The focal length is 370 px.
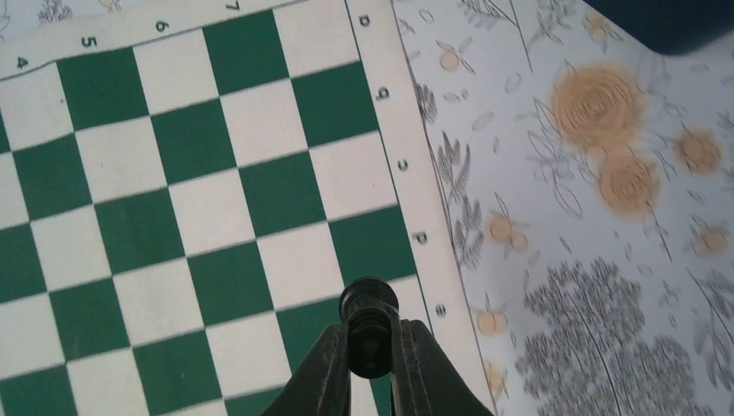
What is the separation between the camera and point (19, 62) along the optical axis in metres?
0.19

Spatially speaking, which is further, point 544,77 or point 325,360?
point 544,77

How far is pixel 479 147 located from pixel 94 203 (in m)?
0.20

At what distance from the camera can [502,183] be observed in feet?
0.61

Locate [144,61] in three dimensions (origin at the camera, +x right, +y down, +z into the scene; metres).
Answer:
(-0.114, -0.076, 0.187)

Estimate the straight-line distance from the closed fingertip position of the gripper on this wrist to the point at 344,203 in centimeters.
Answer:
9.9

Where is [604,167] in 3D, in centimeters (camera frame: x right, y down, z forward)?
(11.9, -2.2, 18.6)

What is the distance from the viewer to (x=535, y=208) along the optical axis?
0.19 metres

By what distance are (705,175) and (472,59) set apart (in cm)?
13.1

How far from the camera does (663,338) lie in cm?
18.5

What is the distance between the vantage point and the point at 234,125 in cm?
18.7

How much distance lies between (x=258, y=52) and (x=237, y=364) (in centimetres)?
15.8

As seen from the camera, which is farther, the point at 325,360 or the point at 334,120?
the point at 334,120

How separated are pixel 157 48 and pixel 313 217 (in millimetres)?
117

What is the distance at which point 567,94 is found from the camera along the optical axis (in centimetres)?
18.6

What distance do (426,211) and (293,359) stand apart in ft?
0.33

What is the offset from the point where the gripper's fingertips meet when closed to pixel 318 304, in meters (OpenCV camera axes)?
(-0.027, 0.013, 0.091)

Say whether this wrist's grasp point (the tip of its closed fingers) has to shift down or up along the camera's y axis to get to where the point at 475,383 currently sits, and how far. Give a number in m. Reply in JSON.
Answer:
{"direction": "down", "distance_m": 0.053}

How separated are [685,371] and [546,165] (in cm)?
12.5

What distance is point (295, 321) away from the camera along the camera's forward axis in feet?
0.61

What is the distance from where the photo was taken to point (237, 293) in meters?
0.19

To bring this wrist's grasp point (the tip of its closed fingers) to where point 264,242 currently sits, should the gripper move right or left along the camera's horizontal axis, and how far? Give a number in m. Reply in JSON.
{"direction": "left", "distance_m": 0.054}

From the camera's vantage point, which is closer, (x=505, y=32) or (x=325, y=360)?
(x=325, y=360)

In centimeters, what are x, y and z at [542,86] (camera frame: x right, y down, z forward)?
(8.8, -6.3, 18.6)

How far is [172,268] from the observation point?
0.19m
